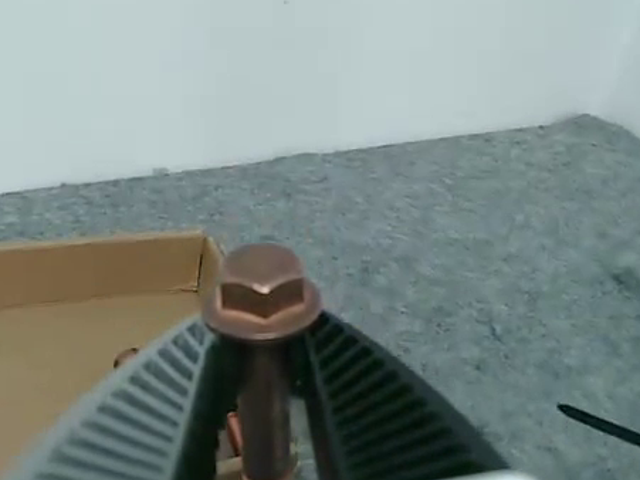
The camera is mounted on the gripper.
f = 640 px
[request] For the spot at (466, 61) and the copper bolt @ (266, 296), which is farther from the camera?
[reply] The spot at (466, 61), it's more distant.
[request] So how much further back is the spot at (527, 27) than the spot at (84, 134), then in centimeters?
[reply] Roughly 12.5 centimetres farther from the camera.
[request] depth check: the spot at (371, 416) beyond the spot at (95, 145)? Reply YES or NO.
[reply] NO
